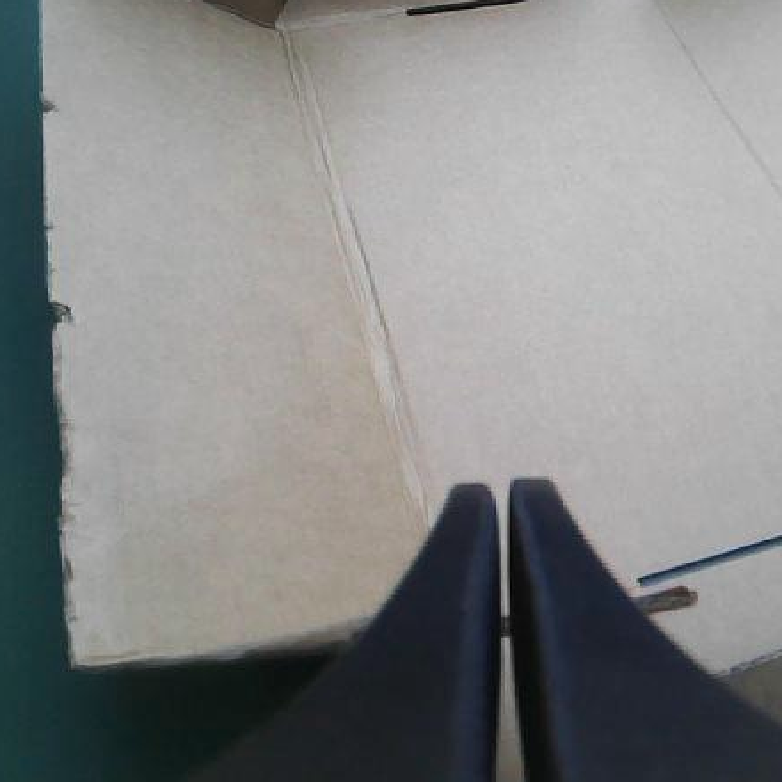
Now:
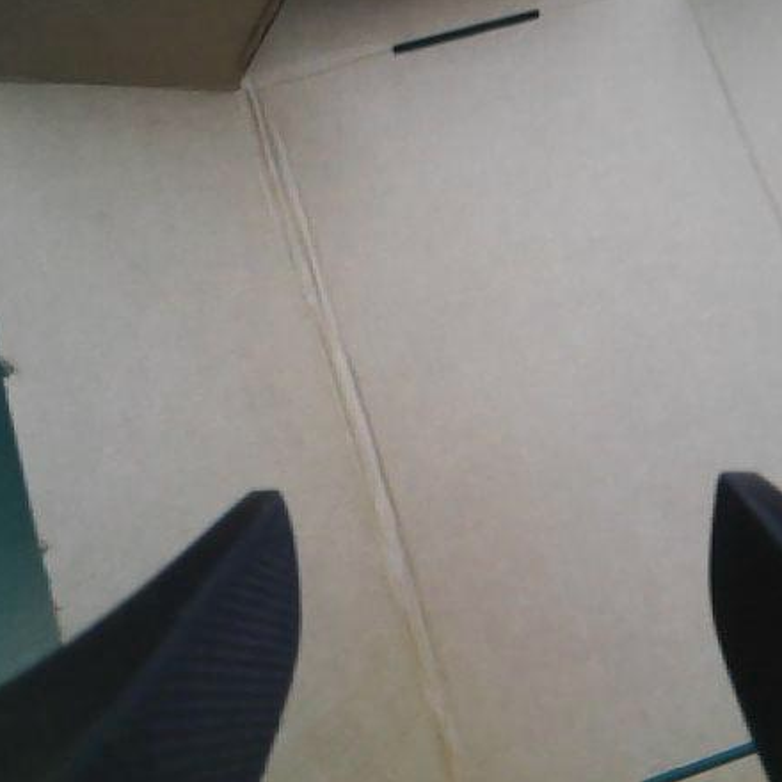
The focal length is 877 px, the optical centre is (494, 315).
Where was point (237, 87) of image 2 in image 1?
[273, 26]
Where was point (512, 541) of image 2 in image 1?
[502, 354]
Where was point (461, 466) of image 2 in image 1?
[453, 293]
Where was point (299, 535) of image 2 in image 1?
[290, 340]
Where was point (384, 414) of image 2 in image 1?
[382, 250]
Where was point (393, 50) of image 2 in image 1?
[407, 13]
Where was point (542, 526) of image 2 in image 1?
[532, 344]
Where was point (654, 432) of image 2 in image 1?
[639, 275]
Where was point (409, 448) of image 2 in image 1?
[404, 277]
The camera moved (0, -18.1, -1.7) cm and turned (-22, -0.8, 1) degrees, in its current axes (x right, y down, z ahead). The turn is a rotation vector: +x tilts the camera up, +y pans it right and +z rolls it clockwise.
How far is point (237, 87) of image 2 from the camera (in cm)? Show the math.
In image 1: (273, 26)
Lens distortion: small
With the camera's turn undone = (273, 26) rotated by (22, 0.8, -1) degrees = (225, -419)
Shift in y = -419 - 87 = -506 px
Pixels from centre = -419 - 315 = -734 px
Depth = (focal length * move down - pixels from centre * move ahead) / shift = (877 * (-18.1) - (-734) * (-1.7)) / (-506) = (-15873.7 - 1247.8) / (-506) = -17121.5 / (-506) = 33.8 cm
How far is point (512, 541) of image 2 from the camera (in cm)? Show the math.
In image 1: (502, 354)
Lens distortion: small
With the camera's turn undone = (502, 354) rotated by (22, 0.8, -1) degrees = (513, 5)
Shift in y = 5 - 541 = -536 px
Pixels from centre = 5 - 315 = -310 px
Depth = (focal length * move down - pixels from centre * move ahead) / shift = (877 * (-18.1) - (-310) * (-1.7)) / (-536) = (-15873.7 - 527) / (-536) = -16400.7 / (-536) = 30.6 cm
